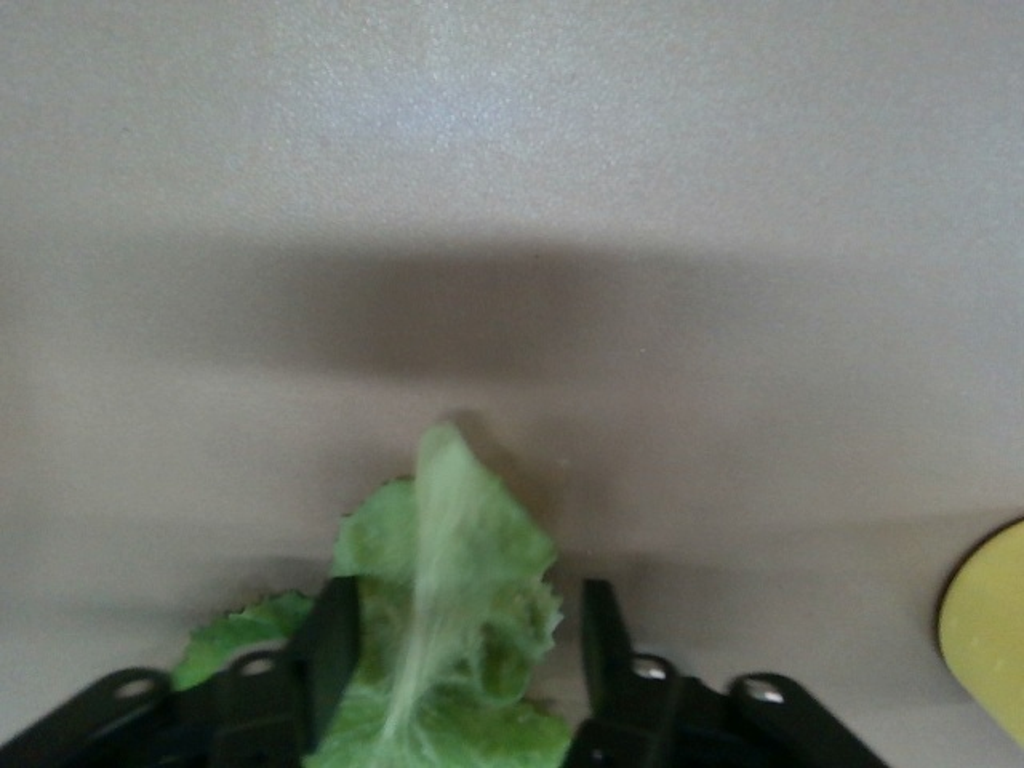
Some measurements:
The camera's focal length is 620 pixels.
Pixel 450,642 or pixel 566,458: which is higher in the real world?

pixel 450,642

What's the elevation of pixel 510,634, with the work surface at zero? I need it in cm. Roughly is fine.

around 2 cm

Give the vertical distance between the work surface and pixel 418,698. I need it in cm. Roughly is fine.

around 2 cm

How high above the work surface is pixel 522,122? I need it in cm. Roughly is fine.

around 0 cm

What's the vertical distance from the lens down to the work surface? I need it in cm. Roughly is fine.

around 14 cm

